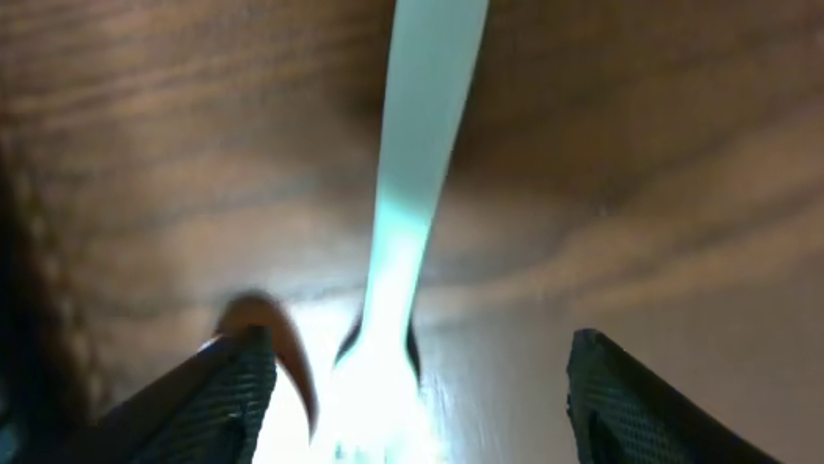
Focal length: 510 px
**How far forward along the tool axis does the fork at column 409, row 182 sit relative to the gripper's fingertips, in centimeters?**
5.2

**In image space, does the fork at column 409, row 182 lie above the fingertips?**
yes

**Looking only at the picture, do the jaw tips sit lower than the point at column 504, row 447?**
no

